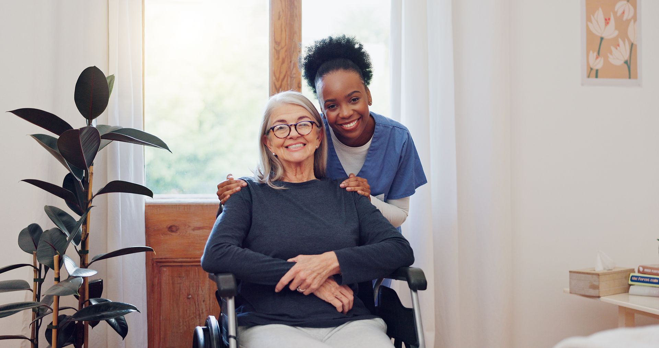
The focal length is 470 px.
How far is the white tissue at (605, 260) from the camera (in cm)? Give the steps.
Opposite edges: (595, 265), (615, 265)
Physical size ≈ 9.2 cm
Size in pixels = 615 − 595 = 20 px
Depth = focal length × physical size ÷ size in pixels = 470 × 9.2 ÷ 20 = 216.2 cm
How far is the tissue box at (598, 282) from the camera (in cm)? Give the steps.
Opposite edges: (569, 283), (628, 281)
Physical size ≈ 25.5 cm
Size in pixels = √((628 − 569)² + (283 − 281)²) = 59 px
Depth = focal length × physical size ÷ size in pixels = 470 × 25.5 ÷ 59 = 203.1 cm
